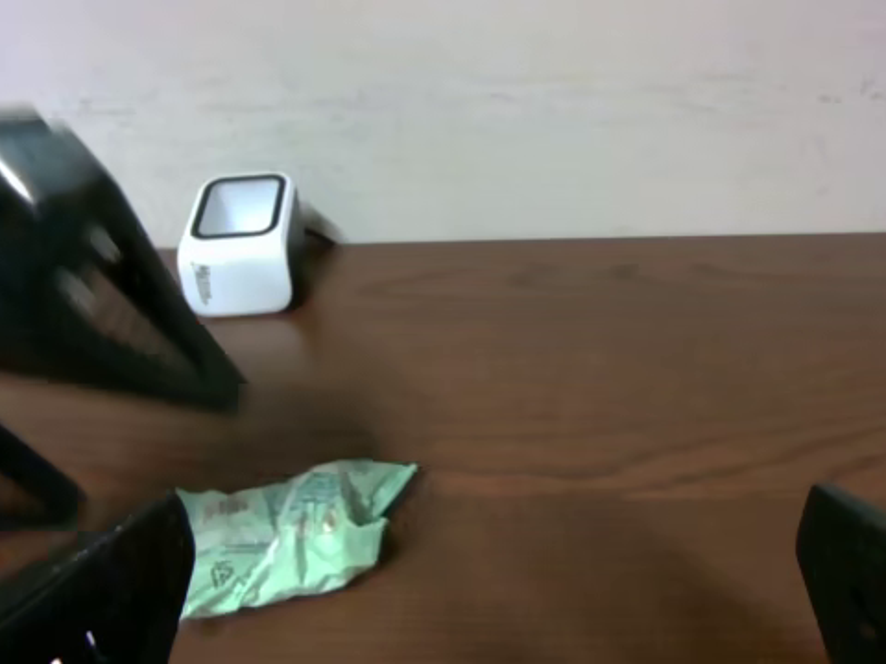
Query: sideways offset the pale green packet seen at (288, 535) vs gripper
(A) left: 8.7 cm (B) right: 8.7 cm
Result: (A)
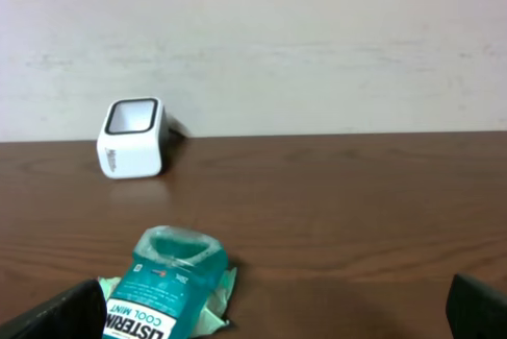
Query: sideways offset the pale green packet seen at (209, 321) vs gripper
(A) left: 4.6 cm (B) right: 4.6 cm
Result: (A)
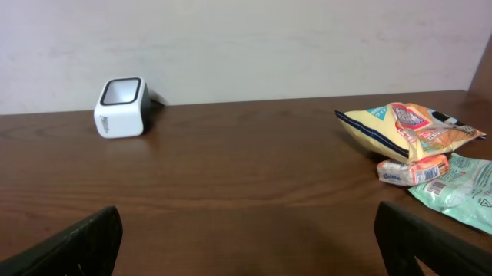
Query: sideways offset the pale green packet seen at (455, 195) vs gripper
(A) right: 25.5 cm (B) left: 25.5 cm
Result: (A)
